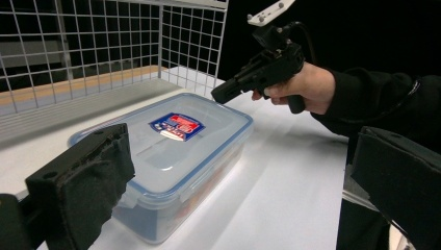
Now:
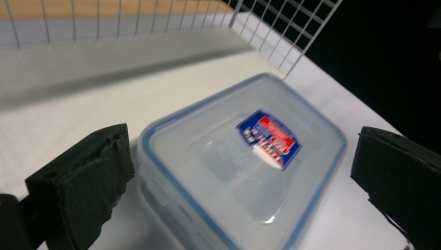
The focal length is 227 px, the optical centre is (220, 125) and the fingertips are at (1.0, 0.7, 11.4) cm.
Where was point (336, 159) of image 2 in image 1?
[239, 131]
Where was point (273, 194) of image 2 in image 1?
[174, 154]
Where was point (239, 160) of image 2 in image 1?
[147, 140]
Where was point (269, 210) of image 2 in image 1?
[169, 163]
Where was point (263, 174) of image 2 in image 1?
[167, 145]
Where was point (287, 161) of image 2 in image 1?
[190, 136]
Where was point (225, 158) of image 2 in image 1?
[135, 140]
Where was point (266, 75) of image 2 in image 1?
[183, 94]
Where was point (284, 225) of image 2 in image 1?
[181, 170]
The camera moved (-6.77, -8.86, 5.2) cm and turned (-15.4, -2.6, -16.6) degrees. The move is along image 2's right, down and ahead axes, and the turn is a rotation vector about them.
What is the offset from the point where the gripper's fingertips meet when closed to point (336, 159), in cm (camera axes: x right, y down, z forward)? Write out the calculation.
In image 1: (239, 131)
Lens distortion: small
With the camera's turn undone = (239, 131) rotated by (15.4, 2.6, 16.6) degrees = (256, 77)
Disparity in y = 77 - 159 = -82 px
Pixels from centre = 77 - 125 = -48 px
Depth = (focal length * move down - pixels from centre * move ahead) / disparity = (227 * (-8.86) - (-48) * 5.2) / (-82) = (-2011.22 - (-249.6)) / (-82) = -1761.62 / (-82) = 21.5 cm
Right of the camera = (x - centre x) * depth / focal length = (336 - 220) * 21.5 / 227 = 11.0 cm
Down from the camera = (y - centre y) * depth / focal length = (159 - 125) * 21.5 / 227 = 3.2 cm
Offset = (right, down, depth) - fingertips = (11.0, 3.2, 21.5) - (1.0, 0.7, 11.4) = (10.0, 2.5, 10.1) cm
If I closed now, would that point be between the fingertips? no
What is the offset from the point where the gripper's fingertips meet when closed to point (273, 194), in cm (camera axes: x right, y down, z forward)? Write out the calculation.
In image 1: (174, 154)
Lens distortion: small
With the camera's turn undone = (174, 154) rotated by (15.4, 2.6, 16.6) degrees = (187, 81)
Disparity in y = 81 - 194 = -113 px
Pixels from centre = 81 - 125 = -44 px
Depth = (focal length * move down - pixels from centre * move ahead) / disparity = (227 * (-8.86) - (-44) * 5.2) / (-113) = (-2011.22 - (-228.8)) / (-113) = -1782.42 / (-113) = 15.8 cm
Right of the camera = (x - centre x) * depth / focal length = (273 - 220) * 15.8 / 227 = 3.7 cm
Down from the camera = (y - centre y) * depth / focal length = (194 - 125) * 15.8 / 227 = 4.8 cm
Offset = (right, down, depth) - fingertips = (3.7, 4.8, 15.8) - (1.0, 0.7, 11.4) = (2.7, 4.1, 4.4) cm
If I closed now, would that point be between the fingertips? no
